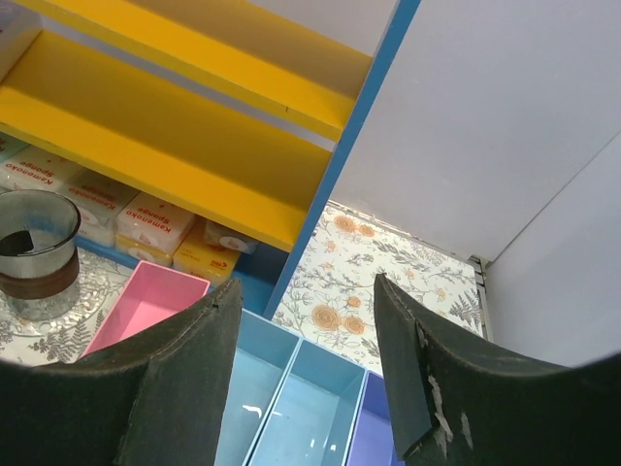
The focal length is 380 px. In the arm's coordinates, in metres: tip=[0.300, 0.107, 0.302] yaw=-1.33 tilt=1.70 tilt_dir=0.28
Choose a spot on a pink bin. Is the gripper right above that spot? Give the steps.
Pink bin: pixel (158, 291)
Spot straight below the gripper: (238, 429)
Offset right in the image ~ -0.094 m
Offset up in the image ~ 0.167 m
Image right, in the arm's axes = (cos(yaw), sin(yaw)) = (cos(-1.33), sin(-1.33)) = (0.238, -0.971)
Image up, in the arm's axes = (-sin(yaw), cos(yaw)) = (0.971, 0.238)
Move = offset right * image right + offset up * image up = -0.094 * (0.238, -0.971) + 0.167 * (0.971, 0.238) = (0.140, 0.131) m
Target = tip + move = (0.300, 0.107) + (0.140, 0.131) = (0.440, 0.238) m
Length of the move = sqrt(0.140**2 + 0.131**2) = 0.192 m
Lined up (within 0.02 m)? 0.192 >= 0.02, so no
